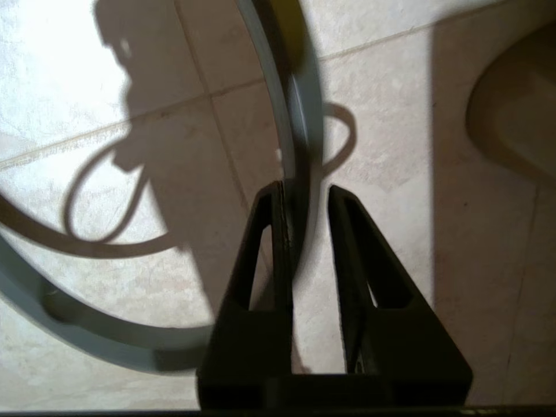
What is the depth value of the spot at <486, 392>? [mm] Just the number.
620
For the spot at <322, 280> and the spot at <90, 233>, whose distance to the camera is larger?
spot at <322, 280>
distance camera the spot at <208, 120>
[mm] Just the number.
278
